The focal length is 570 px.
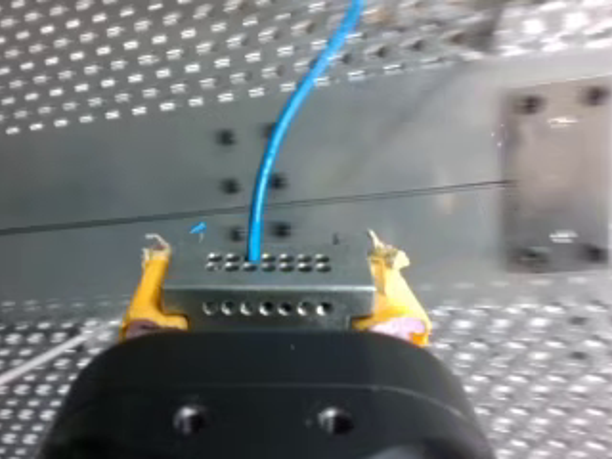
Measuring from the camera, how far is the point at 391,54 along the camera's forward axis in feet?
1.067

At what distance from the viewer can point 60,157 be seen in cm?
38.4

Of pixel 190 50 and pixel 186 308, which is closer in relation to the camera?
pixel 186 308

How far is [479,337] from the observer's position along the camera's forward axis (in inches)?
13.40

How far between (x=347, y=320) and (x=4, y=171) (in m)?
0.362

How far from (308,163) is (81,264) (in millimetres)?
179

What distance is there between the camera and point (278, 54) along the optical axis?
1.114 ft

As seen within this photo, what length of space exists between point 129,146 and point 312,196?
0.127 m

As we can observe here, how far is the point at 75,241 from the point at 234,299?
1.032 feet

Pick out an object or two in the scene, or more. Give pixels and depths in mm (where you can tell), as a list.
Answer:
- grey connector (266, 305): 117 mm
- blue cable (276, 134)

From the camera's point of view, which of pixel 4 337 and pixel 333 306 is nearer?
pixel 333 306

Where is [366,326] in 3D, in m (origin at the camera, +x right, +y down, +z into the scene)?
(0.012, 0.020, 0.117)

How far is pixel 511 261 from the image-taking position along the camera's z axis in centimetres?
32.8

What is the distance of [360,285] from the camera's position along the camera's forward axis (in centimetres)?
11.5

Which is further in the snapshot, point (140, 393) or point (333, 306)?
point (333, 306)

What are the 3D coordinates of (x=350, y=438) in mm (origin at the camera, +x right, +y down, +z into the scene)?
(5, 26, 71)

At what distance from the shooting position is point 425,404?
7.7cm

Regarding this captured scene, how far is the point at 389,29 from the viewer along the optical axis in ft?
1.062
